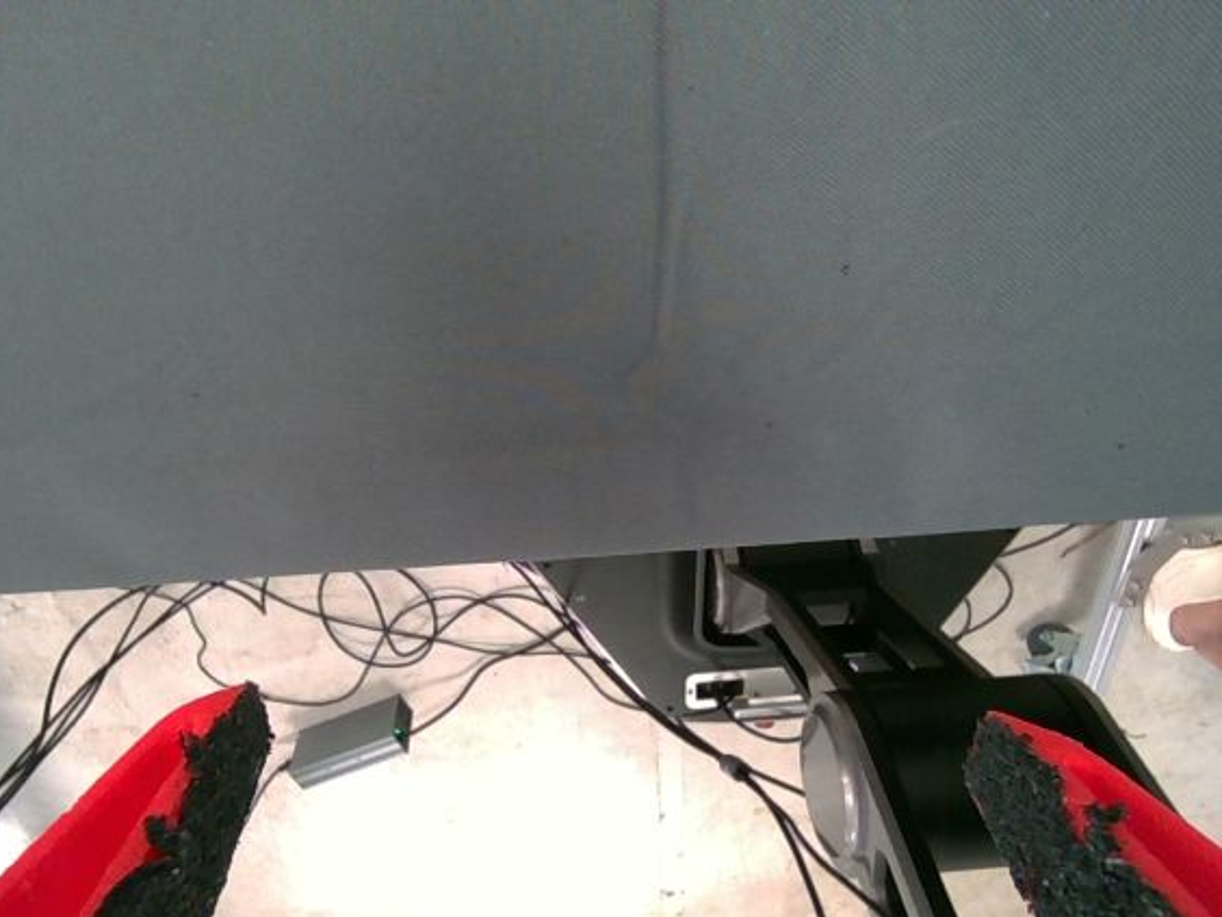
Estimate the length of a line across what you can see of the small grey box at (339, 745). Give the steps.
True size ≈ 22.0 cm
Edge pixels: (291, 763), (411, 720)
Size in pixels = √((411 - 291)² + (763 - 720)²) = 127 px
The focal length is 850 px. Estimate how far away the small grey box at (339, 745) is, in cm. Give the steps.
Distance from the camera = focal length × true size / size in pixels = 850 × 22.0 / 127 = 147.2 cm
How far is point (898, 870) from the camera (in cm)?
46.6
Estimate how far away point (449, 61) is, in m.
0.186
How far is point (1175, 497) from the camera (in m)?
0.255
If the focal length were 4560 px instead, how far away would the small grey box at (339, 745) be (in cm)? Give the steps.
Distance from the camera = focal length × true size / size in pixels = 4560 × 22.0 / 127 = 789.9 cm
